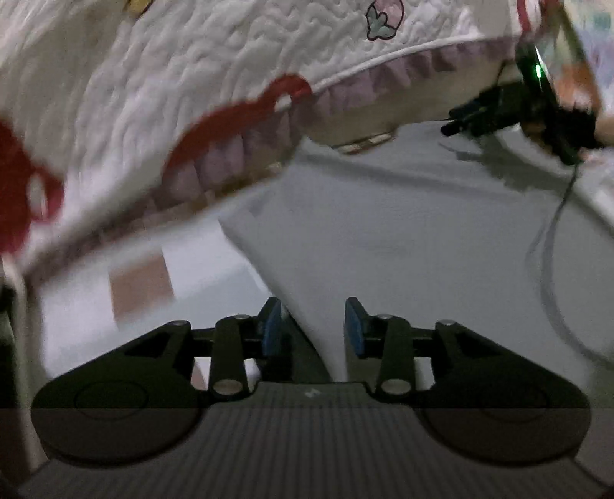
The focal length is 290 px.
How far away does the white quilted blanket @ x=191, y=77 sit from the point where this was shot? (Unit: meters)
About 0.234 meters.

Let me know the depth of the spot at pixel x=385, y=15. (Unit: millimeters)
About 279 millimeters.

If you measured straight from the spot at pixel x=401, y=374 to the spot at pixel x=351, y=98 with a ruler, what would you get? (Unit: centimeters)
About 35.5 centimeters.

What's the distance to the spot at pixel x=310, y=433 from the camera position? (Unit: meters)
About 0.046 meters.

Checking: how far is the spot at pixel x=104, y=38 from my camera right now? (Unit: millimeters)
About 160 millimeters.

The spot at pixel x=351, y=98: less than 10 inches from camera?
No.

